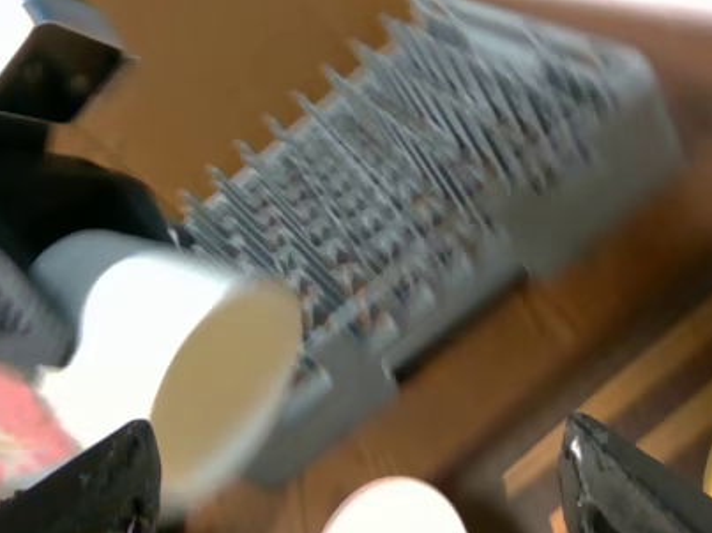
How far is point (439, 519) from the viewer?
38.4 cm

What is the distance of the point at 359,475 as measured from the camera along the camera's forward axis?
0.482 meters

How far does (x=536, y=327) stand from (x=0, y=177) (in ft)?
1.285

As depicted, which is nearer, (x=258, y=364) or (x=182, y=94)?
(x=258, y=364)

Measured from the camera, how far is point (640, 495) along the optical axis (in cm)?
6.9

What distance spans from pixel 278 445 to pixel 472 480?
0.170m

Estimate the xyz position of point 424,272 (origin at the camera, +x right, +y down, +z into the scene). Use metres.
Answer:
(0.054, 0.005, 0.454)

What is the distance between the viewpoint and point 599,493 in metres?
0.076

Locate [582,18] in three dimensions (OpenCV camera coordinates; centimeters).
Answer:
(27.8, -30.5, 69.9)

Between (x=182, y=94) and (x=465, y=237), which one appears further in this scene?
(x=182, y=94)

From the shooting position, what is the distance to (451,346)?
507 mm

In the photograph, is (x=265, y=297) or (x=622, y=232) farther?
(x=622, y=232)

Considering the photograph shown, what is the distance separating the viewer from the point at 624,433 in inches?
15.02

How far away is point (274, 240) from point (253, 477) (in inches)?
12.39

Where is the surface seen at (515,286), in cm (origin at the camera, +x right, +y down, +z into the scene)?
(13.7, 1.7, 49.7)

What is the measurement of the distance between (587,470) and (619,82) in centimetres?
48.8

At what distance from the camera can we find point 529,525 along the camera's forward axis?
381 mm

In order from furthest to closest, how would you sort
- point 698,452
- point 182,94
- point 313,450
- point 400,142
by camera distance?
1. point 182,94
2. point 400,142
3. point 313,450
4. point 698,452

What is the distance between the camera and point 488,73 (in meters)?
0.684

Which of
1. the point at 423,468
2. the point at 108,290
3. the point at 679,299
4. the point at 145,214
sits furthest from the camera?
the point at 423,468

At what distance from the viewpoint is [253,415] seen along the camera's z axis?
0.600 feet

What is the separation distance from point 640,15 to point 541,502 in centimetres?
54.6

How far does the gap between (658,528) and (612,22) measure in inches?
28.47
